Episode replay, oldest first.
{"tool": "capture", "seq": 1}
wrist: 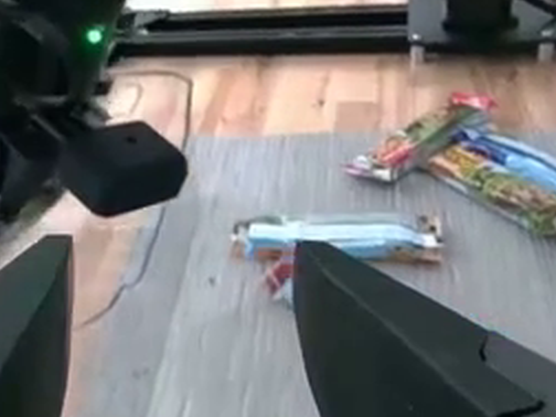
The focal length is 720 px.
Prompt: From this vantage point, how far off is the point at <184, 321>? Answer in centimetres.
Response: 47.2 centimetres

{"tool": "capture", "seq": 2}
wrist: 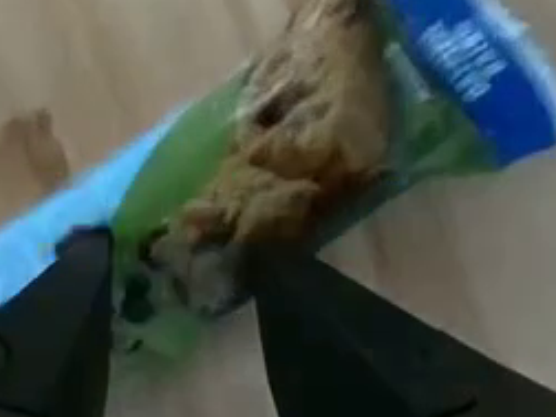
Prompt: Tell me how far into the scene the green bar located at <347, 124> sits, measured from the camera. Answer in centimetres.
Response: 10.6 centimetres

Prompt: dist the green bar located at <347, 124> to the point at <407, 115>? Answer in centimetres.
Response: 0.9 centimetres

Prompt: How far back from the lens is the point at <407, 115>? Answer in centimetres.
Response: 10.9 centimetres

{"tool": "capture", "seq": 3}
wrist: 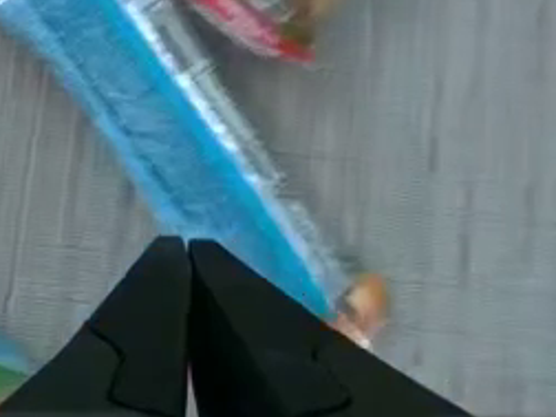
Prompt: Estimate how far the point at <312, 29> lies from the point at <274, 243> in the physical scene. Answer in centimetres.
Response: 5.9 centimetres

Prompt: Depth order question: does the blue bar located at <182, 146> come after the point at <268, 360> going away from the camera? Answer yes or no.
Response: yes

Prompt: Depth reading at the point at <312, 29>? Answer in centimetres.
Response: 19.5 centimetres

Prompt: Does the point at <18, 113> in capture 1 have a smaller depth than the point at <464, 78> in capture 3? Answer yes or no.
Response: no

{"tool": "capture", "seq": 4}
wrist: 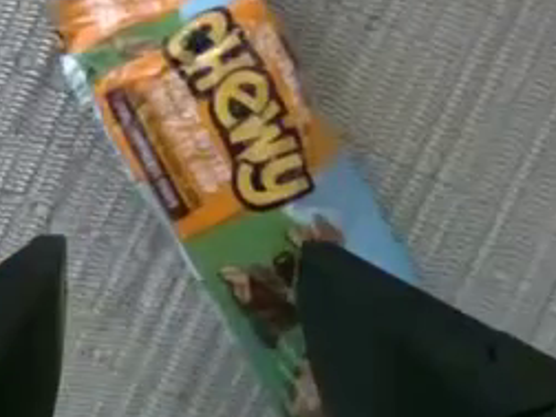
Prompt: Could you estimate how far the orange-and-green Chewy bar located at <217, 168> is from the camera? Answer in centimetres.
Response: 11.9 centimetres

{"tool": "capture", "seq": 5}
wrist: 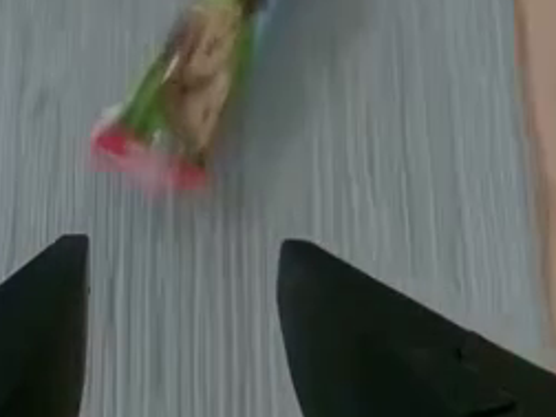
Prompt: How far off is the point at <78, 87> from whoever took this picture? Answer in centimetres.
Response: 24.6 centimetres

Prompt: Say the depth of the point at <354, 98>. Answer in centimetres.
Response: 26.7 centimetres

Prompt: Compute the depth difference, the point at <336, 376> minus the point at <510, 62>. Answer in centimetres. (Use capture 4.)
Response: -3.5 centimetres

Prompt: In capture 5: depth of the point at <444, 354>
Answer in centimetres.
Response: 7.7 centimetres

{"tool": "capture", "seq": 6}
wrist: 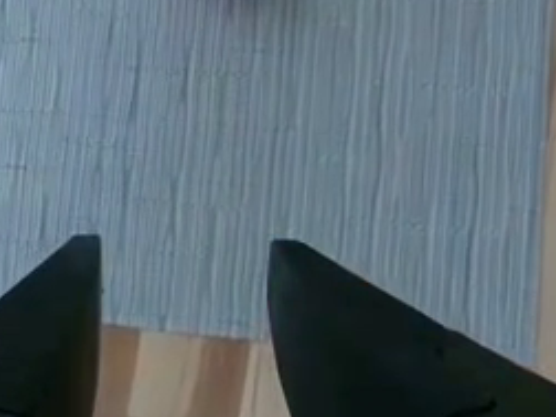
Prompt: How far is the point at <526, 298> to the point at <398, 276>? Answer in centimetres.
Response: 4.8 centimetres

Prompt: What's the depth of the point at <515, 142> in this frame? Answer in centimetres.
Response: 30.1 centimetres

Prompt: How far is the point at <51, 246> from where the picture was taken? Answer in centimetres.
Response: 28.5 centimetres

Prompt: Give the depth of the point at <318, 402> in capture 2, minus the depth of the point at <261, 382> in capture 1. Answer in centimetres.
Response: -34.4 centimetres

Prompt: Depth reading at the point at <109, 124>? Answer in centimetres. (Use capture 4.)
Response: 11.9 centimetres

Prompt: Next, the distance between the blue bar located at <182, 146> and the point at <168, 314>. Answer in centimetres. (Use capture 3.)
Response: 10.1 centimetres

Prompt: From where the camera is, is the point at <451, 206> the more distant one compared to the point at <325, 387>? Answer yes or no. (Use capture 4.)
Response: yes

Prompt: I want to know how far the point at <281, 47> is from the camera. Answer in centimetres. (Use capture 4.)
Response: 12.0 centimetres

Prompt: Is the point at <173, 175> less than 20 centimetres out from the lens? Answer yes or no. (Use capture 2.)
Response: yes

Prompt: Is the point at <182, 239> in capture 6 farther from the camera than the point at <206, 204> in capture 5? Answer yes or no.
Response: yes

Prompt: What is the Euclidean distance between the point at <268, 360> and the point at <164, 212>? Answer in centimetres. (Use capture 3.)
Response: 11.0 centimetres

